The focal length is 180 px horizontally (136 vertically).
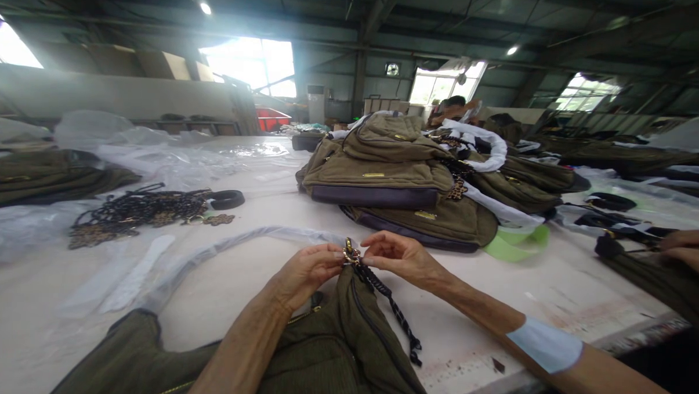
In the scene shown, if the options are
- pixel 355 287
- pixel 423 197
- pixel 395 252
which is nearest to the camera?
pixel 355 287

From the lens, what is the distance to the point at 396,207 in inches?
14.70

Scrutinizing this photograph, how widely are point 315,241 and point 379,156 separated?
0.267m

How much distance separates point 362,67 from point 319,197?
6.973 meters

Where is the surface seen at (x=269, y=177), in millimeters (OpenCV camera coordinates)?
(-316, -99, 705)

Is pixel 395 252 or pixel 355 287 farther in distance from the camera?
pixel 395 252

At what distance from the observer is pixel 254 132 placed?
230.5 cm

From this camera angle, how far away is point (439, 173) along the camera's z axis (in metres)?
0.385

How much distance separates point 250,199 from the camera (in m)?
0.554

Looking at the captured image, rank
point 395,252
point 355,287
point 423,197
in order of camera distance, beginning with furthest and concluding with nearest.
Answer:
point 423,197 > point 395,252 > point 355,287

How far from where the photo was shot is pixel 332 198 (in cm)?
39.0

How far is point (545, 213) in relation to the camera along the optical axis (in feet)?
1.680

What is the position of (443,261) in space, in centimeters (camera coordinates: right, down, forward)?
(18.5, 16.7, 36.2)

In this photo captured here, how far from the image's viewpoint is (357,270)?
25.2cm

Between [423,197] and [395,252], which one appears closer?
[395,252]

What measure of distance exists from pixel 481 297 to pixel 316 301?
0.695ft

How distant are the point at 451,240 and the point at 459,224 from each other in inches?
1.82

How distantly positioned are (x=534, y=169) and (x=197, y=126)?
2784 millimetres

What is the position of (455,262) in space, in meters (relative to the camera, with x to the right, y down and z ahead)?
(0.207, 0.170, 0.362)

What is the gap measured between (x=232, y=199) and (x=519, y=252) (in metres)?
0.721

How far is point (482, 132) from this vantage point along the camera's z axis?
19.51 inches

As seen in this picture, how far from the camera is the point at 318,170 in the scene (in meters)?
0.424
